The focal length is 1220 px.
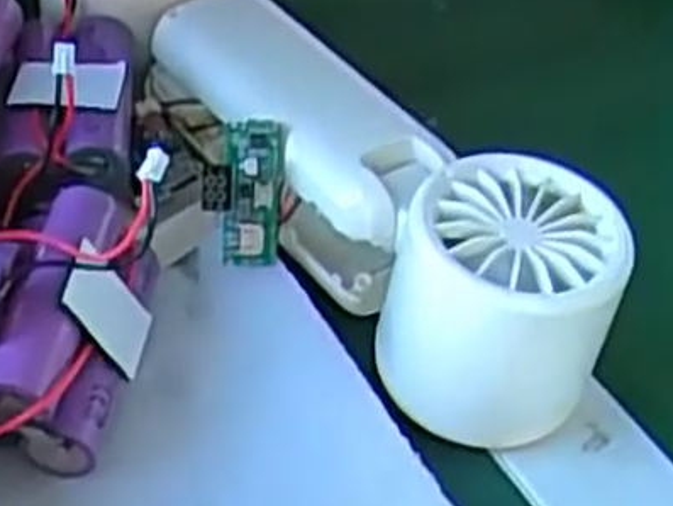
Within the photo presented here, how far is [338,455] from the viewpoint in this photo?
291 mm

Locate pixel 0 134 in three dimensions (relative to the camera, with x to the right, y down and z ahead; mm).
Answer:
(-91, -32, 335)

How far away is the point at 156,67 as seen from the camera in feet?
1.25

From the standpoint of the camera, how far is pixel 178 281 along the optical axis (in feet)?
1.10

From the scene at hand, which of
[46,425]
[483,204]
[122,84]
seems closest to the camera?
[46,425]

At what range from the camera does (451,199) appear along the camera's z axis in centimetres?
29.6

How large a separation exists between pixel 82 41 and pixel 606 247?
0.17 metres

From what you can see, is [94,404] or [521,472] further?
[521,472]

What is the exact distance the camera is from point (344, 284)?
33.6 cm

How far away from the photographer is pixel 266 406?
0.989 feet

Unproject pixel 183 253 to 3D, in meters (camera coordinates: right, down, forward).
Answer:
(-0.044, 0.000, 0.352)

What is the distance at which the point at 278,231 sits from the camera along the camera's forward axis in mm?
338

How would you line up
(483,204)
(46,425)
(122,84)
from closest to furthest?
(46,425), (483,204), (122,84)

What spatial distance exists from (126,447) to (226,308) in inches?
2.08

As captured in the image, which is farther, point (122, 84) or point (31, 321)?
point (122, 84)

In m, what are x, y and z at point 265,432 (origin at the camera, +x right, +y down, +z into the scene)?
(-0.017, 0.044, 0.295)

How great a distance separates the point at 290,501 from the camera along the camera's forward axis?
281 millimetres

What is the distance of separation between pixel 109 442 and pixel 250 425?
34mm

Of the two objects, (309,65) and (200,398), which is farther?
(309,65)

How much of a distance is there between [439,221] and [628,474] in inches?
3.35

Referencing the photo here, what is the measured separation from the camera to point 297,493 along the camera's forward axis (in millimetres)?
283

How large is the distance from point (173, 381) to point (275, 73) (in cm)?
11.3
